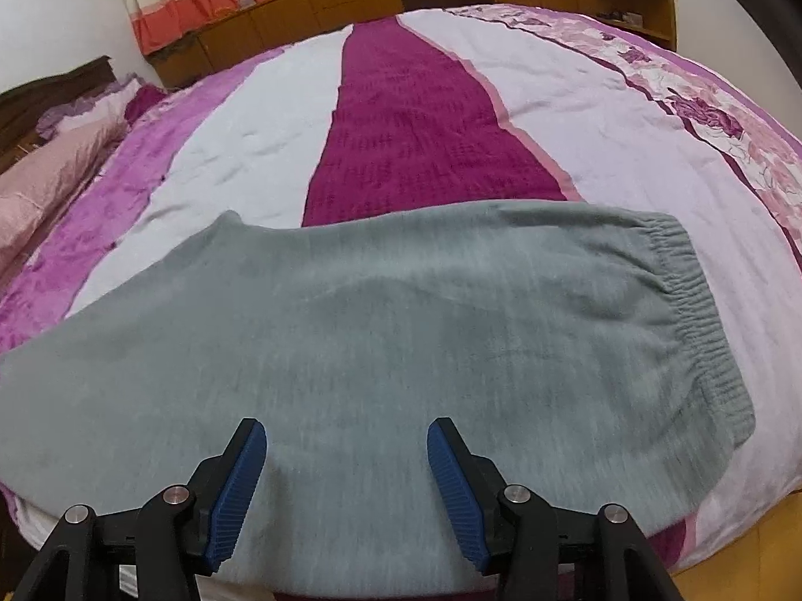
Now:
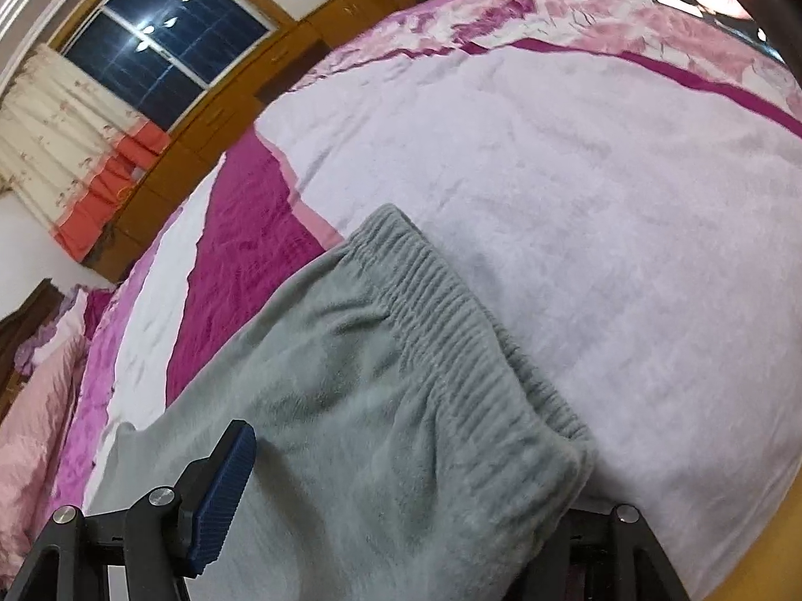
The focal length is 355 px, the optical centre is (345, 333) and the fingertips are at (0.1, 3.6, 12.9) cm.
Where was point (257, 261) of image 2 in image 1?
[462, 147]
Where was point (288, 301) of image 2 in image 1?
[576, 215]
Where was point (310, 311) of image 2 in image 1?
[602, 242]
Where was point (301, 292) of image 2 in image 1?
[593, 222]
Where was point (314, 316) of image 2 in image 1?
[603, 248]
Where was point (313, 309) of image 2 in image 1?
[606, 243]
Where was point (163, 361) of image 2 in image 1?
[294, 174]
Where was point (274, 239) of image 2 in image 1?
[481, 139]
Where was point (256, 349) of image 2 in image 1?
[516, 231]
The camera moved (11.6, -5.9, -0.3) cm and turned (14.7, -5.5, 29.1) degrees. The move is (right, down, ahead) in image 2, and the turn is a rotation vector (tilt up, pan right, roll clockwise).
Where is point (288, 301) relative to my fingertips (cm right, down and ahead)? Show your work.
Same point in image 1: (576, 215)
Lens distortion: too large to triangulate
Estimated depth ~ 14.9 cm
Right of the camera = (x - centre x) * depth / focal length = (288 - 345) * 14.9 / 355 = -2.4 cm
Down from the camera = (y - centre y) * depth / focal length = (301 - 333) * 14.9 / 355 = -1.3 cm
From the fingertips = (right, down, depth) - fingertips = (-2.4, -1.3, 14.9) - (0.1, 3.6, 12.9) = (-2.5, -4.9, 2.0) cm
Between the fingers? no
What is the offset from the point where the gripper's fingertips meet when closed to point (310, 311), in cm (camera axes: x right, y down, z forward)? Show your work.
Same point in image 1: (602, 242)
Lens distortion: too large to triangulate
Estimated depth ~ 13.7 cm
Right of the camera = (x - centre x) * depth / focal length = (310 - 345) * 13.7 / 355 = -1.4 cm
Down from the camera = (y - centre y) * depth / focal length = (311 - 333) * 13.7 / 355 = -0.8 cm
From the fingertips = (right, down, depth) - fingertips = (-1.4, -0.8, 13.7) - (0.1, 3.6, 12.9) = (-1.5, -4.4, 0.8) cm
Between the fingers? no
